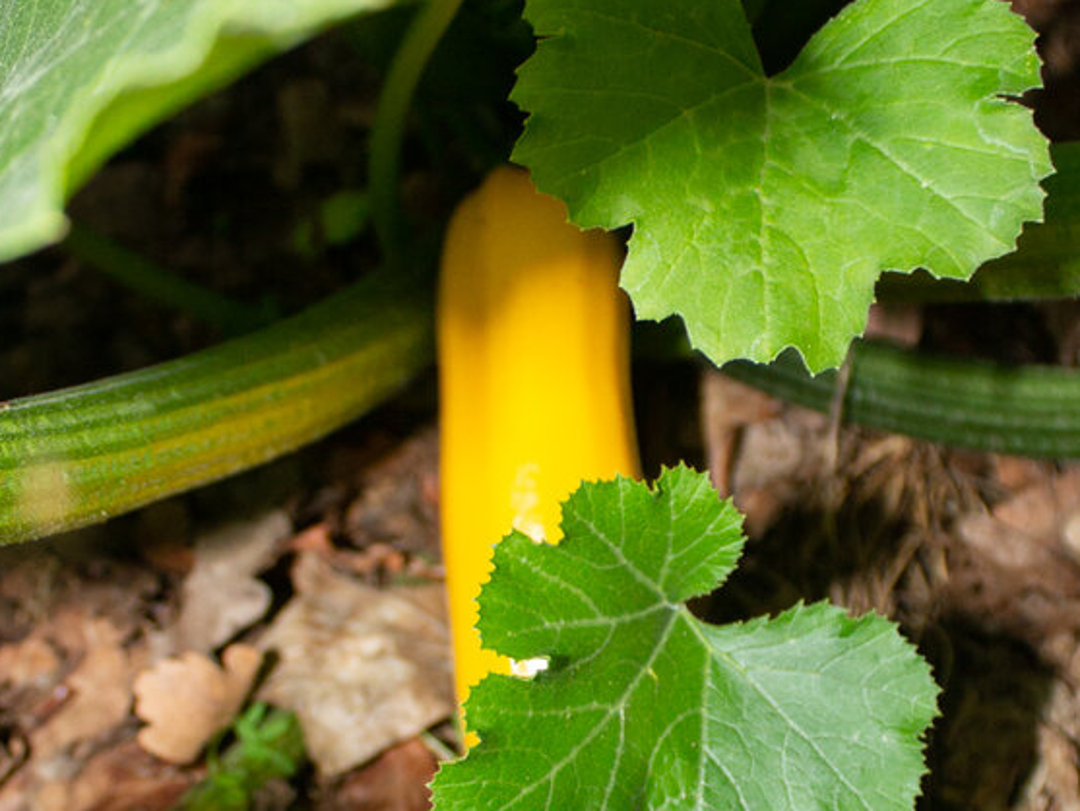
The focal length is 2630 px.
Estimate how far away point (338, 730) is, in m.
0.586
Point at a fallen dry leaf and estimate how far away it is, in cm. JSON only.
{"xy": [361, 662], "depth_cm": 59.0}
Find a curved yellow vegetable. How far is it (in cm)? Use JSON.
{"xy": [512, 476], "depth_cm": 53.8}
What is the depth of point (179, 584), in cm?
60.2
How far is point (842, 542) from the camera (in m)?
0.602
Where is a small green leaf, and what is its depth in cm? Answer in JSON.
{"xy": [776, 146], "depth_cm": 47.1}
